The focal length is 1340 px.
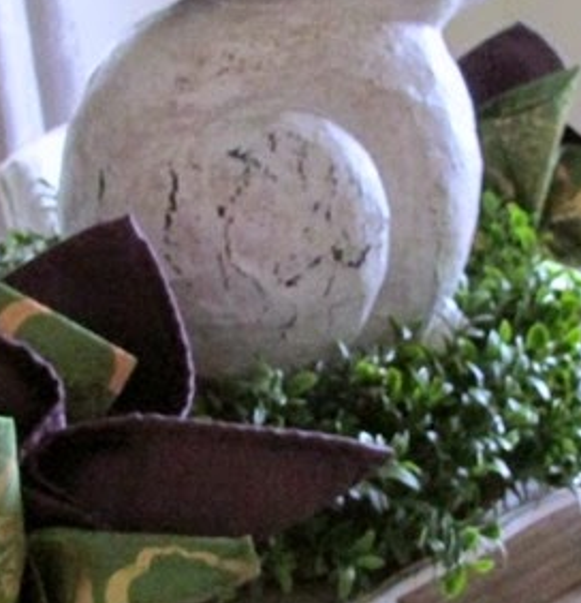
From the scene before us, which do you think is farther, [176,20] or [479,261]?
[479,261]

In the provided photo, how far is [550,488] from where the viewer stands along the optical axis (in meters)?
0.66

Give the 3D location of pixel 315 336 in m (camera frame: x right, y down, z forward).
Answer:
(0.01, 0.02, 0.66)

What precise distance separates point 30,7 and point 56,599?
178 cm

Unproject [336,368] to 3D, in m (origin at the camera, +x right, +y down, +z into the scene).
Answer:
(0.02, 0.03, 0.66)

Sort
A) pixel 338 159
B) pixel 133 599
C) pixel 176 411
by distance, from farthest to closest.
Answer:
1. pixel 338 159
2. pixel 176 411
3. pixel 133 599

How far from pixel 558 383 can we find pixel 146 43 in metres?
0.27

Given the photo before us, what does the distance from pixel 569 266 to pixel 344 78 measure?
0.89 ft

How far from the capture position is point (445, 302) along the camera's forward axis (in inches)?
28.2

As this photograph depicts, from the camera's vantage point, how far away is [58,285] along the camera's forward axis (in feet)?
1.63

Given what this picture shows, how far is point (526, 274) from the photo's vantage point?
770 mm

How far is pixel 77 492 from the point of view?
0.42 m

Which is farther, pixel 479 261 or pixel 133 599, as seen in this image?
pixel 479 261

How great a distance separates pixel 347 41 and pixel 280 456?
11.7 inches

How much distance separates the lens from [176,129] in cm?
63

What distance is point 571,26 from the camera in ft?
9.00

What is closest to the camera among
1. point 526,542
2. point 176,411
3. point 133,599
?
point 133,599

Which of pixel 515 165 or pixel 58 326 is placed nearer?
pixel 58 326

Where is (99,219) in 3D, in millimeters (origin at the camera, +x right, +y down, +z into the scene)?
(-93, -40, 659)

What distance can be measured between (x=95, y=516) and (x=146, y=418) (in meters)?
0.03

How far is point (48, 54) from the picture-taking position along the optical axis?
6.91 ft

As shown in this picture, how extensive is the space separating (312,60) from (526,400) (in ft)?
0.64

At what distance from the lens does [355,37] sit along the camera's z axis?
656mm
